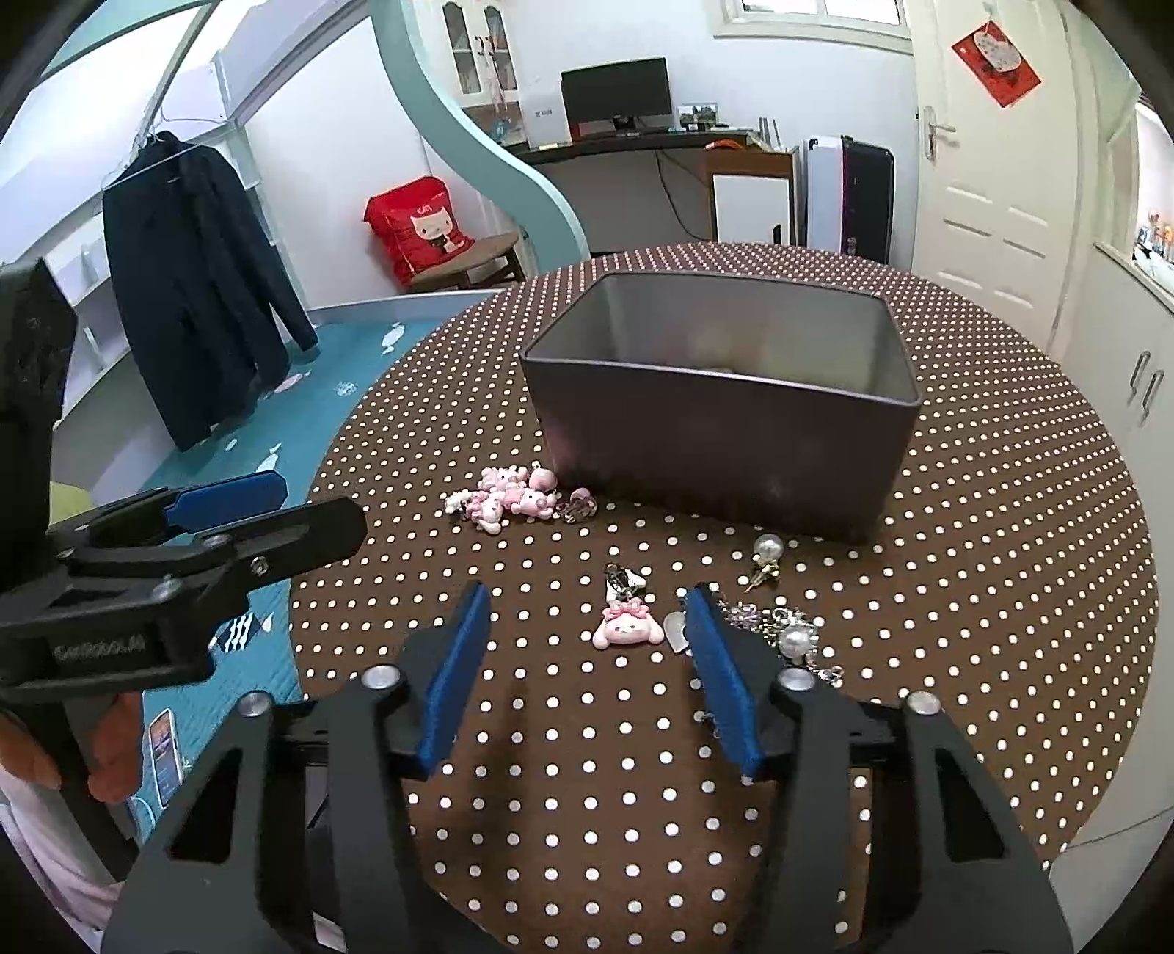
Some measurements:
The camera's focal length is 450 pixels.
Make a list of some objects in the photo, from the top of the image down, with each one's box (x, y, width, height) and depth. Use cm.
red pillow: [364, 177, 109, 111], 152.0 cm
wooden stool: [408, 232, 117, 60], 154.2 cm
dark gray plastic bin: [522, 272, 400, 270], 13.3 cm
pearl charm: [753, 534, 31, 31], 15.7 cm
pink keychain charm: [592, 597, 74, 52], 14.9 cm
silver beaded bracelet: [718, 600, 126, 88], 13.0 cm
pearl charm: [777, 623, 40, 40], 13.0 cm

